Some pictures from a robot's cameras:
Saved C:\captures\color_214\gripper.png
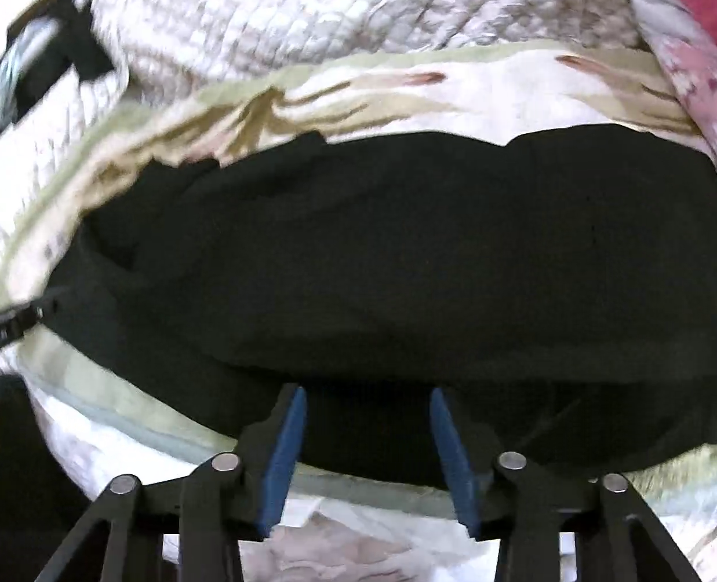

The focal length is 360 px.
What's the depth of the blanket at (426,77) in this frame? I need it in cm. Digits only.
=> 32.2
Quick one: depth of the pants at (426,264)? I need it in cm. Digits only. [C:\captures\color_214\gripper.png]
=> 16.7
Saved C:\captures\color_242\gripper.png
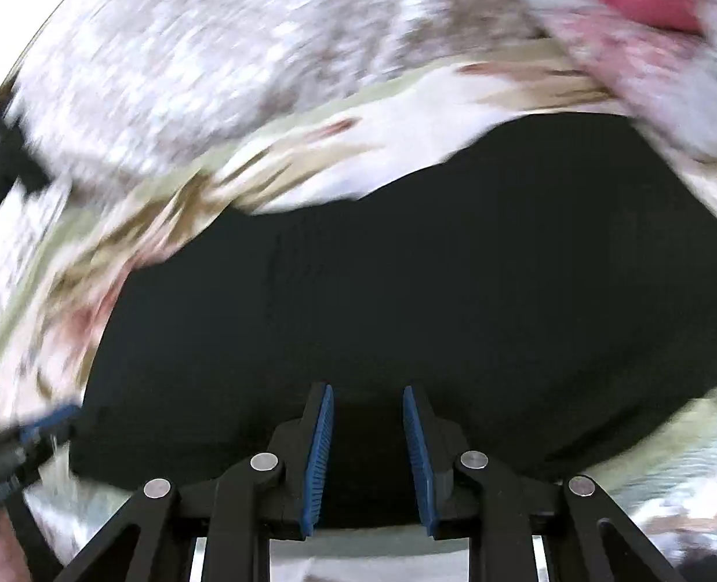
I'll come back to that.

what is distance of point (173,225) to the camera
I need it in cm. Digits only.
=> 37.8
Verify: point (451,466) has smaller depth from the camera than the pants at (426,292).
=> yes
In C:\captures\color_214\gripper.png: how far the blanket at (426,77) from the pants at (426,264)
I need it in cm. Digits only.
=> 26.5
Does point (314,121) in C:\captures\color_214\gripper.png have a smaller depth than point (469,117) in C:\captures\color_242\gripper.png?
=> no
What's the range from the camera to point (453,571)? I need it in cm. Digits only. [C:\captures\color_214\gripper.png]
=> 11.9
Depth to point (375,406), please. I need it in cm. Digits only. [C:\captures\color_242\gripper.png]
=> 13.7
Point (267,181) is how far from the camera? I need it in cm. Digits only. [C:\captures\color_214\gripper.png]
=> 25.1
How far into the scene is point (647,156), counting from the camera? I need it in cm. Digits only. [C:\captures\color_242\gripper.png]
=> 14.0
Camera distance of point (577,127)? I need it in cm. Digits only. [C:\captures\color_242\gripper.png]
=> 17.0
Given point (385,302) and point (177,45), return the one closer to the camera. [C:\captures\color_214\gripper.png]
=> point (385,302)
